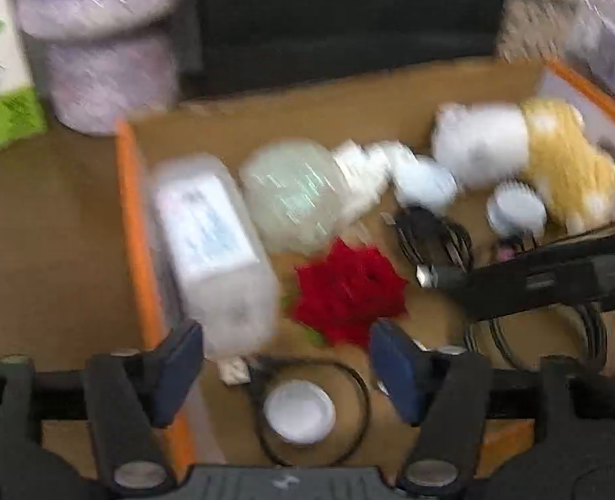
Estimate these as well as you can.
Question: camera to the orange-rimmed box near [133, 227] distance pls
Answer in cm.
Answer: Approx. 21.0 cm

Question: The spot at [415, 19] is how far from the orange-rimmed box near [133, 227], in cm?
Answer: Approx. 28.4 cm

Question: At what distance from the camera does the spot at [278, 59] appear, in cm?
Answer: Approx. 36.3 cm

